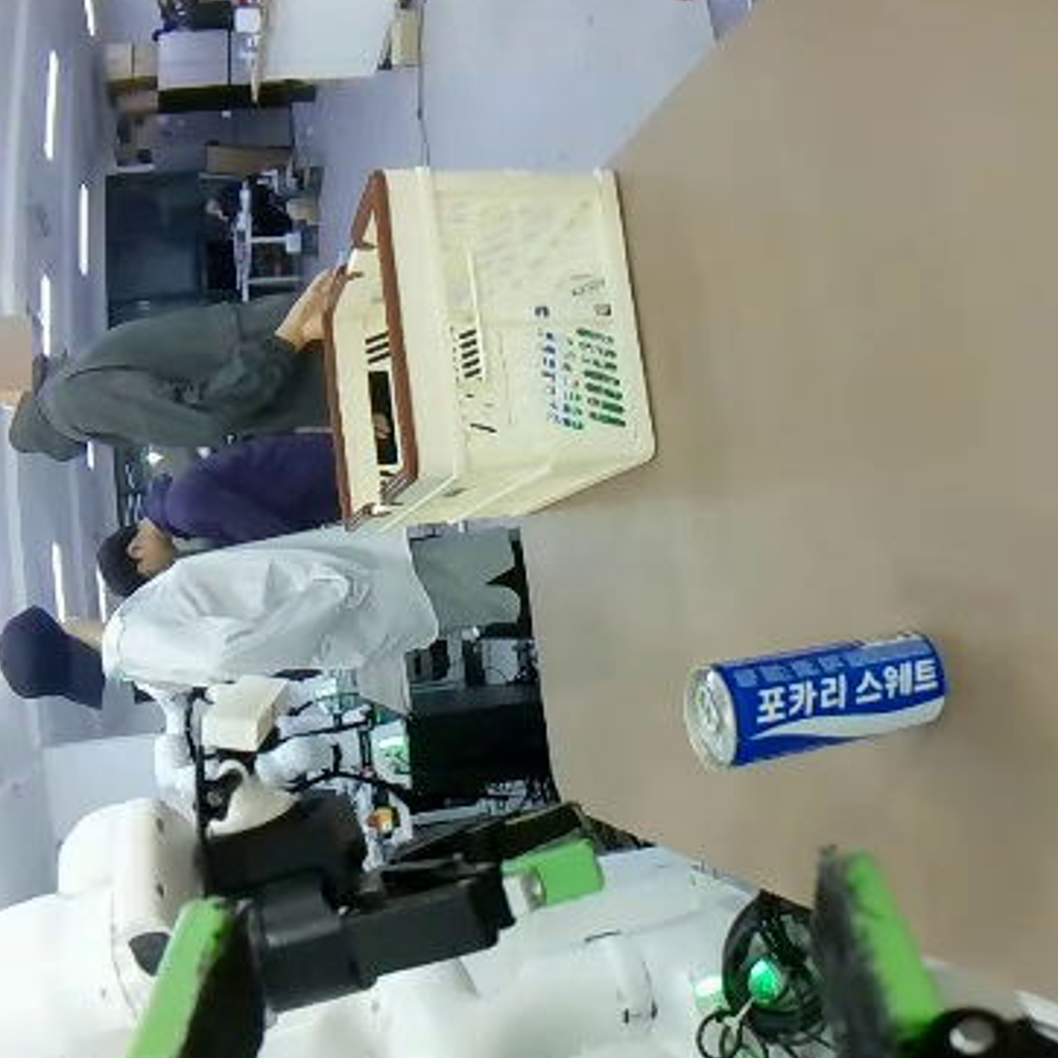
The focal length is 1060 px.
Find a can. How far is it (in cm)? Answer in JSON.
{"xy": [816, 699], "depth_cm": 50.2}
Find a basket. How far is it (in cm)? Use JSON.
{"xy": [486, 337], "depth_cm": 78.9}
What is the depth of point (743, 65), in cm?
61.8
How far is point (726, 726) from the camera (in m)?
0.50
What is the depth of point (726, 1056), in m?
0.93
